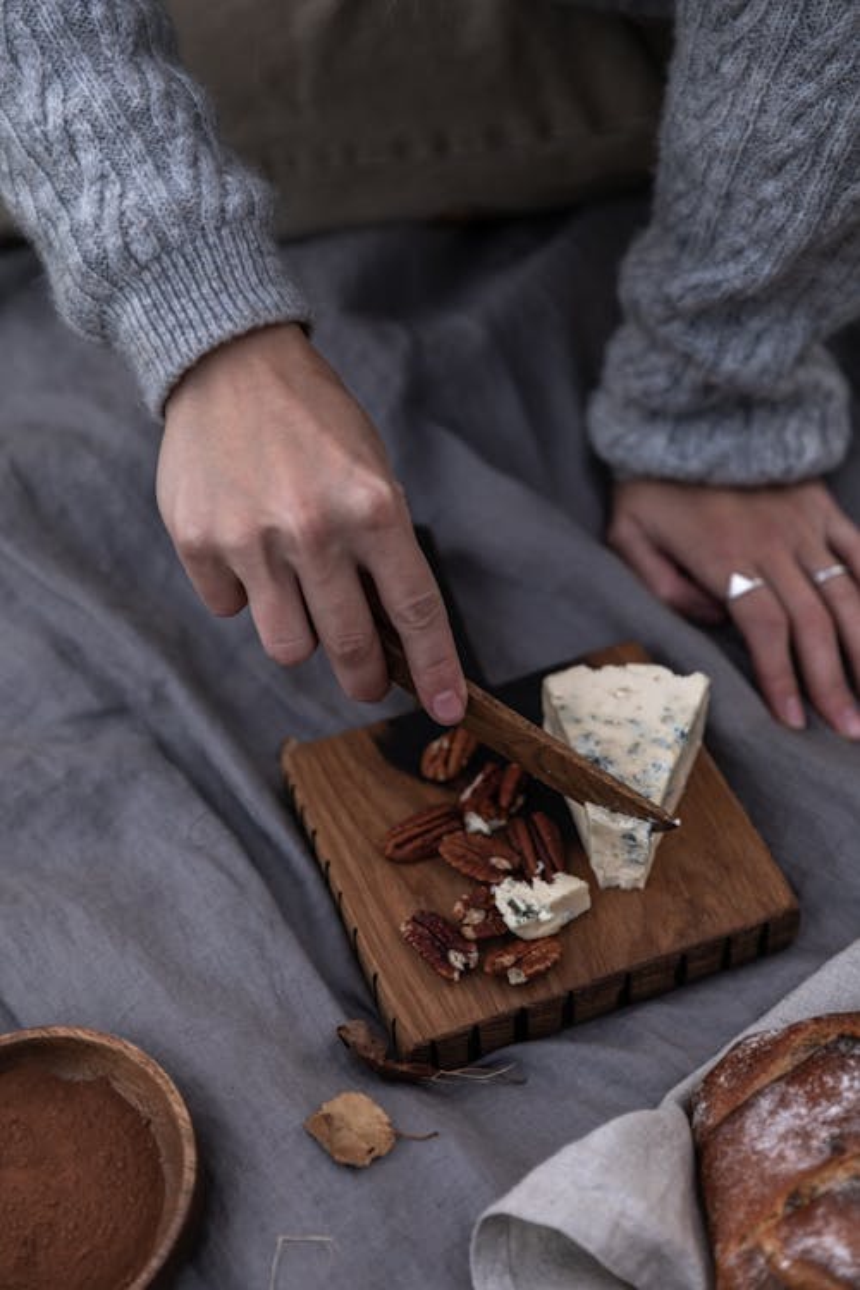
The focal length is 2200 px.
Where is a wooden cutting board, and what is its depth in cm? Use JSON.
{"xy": [602, 945], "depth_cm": 78.2}
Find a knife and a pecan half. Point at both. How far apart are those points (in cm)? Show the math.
Knife: at (530, 742), depth ~ 77.5 cm
Pecan half: at (439, 943), depth ~ 77.6 cm
Gap in the image plane ~ 7.8 cm
Depth gap = 77.6 - 77.5 = 0.1 cm
Straight-line distance = sqrt(gap in the image plane**2 + depth gap**2) = sqrt(7.8**2 + 0.1**2) = 7.8 cm
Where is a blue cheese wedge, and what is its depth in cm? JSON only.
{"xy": [628, 750], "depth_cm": 81.9}
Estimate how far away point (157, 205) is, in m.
0.767
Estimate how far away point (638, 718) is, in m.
0.829
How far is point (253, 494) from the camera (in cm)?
71.8
